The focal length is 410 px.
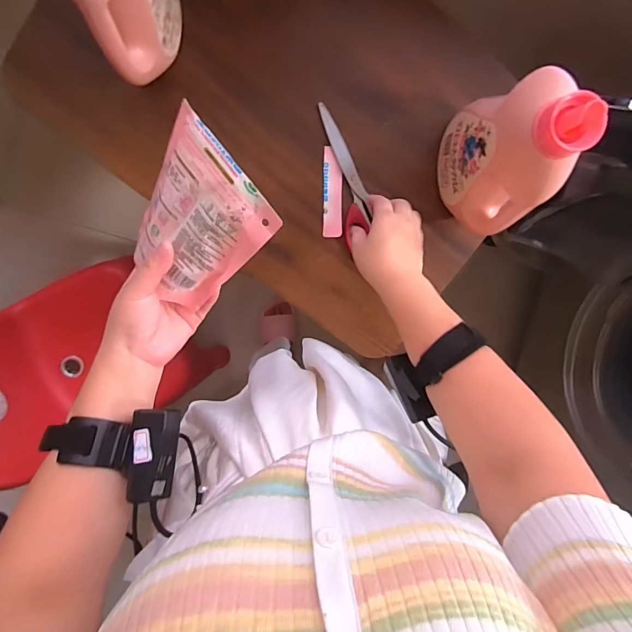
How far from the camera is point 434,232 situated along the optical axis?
0.559m

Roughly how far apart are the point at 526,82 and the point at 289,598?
1.396ft

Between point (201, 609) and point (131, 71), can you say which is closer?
point (201, 609)

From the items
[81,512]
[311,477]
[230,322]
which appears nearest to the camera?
[311,477]

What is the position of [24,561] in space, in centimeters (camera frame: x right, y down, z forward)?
(-20.1, 16.9, 28.4)

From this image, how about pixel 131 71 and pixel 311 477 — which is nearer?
pixel 311 477

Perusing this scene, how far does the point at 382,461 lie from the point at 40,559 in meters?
0.254

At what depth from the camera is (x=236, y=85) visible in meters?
0.516

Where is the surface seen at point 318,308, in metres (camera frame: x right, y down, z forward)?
(0.003, -0.010, 0.548)

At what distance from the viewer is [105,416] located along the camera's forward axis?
333mm

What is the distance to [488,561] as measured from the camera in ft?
0.690

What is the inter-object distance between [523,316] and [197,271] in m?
1.085

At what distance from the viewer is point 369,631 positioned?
0.577 ft

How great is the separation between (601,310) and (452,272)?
0.553 metres

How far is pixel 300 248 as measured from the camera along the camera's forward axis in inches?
20.67

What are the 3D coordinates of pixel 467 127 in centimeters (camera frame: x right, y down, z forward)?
(16.6, -20.6, 45.2)

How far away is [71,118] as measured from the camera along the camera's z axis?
492 millimetres

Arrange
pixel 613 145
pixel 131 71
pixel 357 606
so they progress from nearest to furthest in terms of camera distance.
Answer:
pixel 357 606 < pixel 131 71 < pixel 613 145

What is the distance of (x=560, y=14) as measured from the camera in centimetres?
77.4

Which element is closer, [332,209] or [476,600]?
[476,600]

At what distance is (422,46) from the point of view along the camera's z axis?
1.624 ft

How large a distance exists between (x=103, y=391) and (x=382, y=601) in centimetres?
26.7

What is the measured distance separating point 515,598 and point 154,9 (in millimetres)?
552
